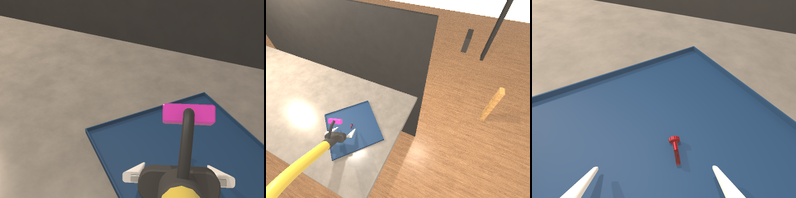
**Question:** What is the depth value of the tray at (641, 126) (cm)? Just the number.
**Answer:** 17.5

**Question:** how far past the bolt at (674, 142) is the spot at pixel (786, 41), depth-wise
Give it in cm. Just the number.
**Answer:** 18.5

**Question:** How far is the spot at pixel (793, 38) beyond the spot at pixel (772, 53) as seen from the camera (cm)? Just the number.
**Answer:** 4.7

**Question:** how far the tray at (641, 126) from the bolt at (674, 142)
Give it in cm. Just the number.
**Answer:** 4.5

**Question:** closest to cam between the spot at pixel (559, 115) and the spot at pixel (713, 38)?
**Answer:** spot at pixel (559, 115)

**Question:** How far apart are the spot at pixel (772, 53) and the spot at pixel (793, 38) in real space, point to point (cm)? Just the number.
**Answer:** 10.9

